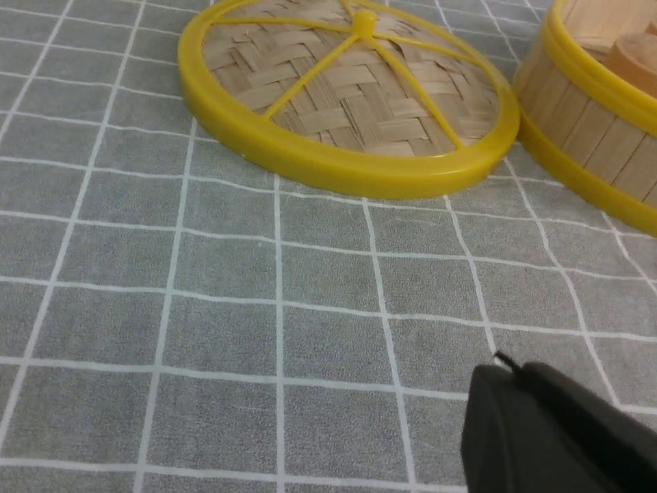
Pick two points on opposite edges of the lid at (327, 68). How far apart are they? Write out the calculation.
Real span ≈ 18.7 cm
Edges: (208, 32), (495, 121)
Apparent span = sqrt((495 - 208)^2 + (121 - 32)^2) = 300 px
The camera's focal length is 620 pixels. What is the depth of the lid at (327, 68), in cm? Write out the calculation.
Depth = focal length * real span / apparent span = 620 * 18.7 / 300 = 38.6 cm
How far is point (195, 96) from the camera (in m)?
0.351
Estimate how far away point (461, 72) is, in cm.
39.8
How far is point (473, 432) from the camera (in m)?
0.111
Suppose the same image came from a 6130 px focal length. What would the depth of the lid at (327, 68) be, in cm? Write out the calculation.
Depth = focal length * real span / apparent span = 6130 * 18.7 / 300 = 382.1 cm
